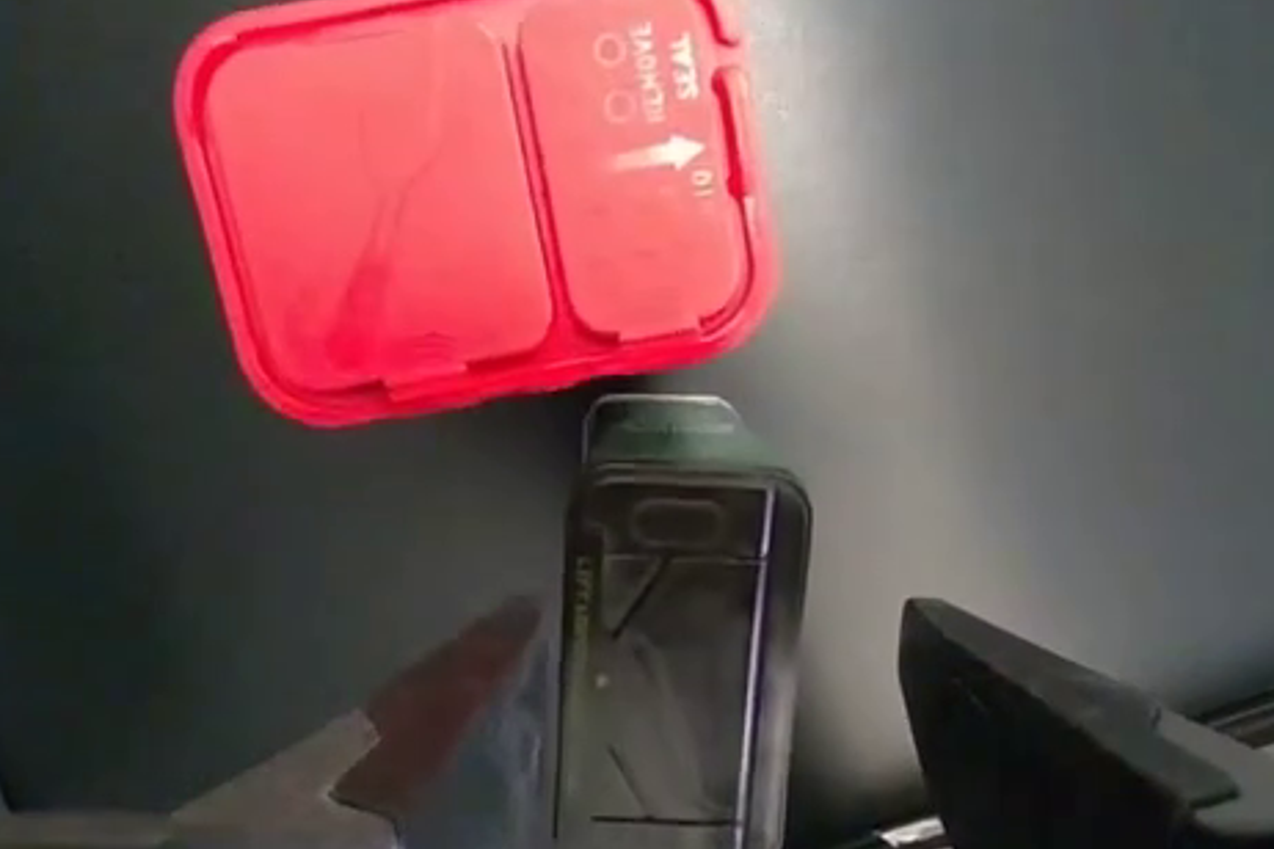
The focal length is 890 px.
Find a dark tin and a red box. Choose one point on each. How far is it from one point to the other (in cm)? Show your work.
Dark tin: at (693, 511), depth ≈ 10.7 cm
Red box: at (472, 155), depth ≈ 9.8 cm
Gap across the image ≈ 4.7 cm
Depth gap = 10.7 − 9.8 = 0.9 cm
Straight-line distance = √(gap across the image² + depth gap²) = √(4.7² + 0.9²) = 4.8 cm
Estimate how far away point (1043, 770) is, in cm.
7.4
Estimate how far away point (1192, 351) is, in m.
0.184
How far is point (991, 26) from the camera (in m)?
0.171
